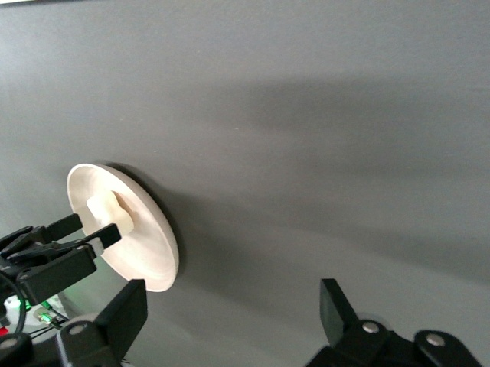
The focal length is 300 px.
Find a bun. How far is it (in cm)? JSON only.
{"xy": [105, 212], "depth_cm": 37.3}
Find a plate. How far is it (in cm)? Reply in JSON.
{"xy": [145, 245], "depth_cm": 40.8}
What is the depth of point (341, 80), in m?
0.184
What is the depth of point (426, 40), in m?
0.153
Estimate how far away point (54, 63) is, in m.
0.329
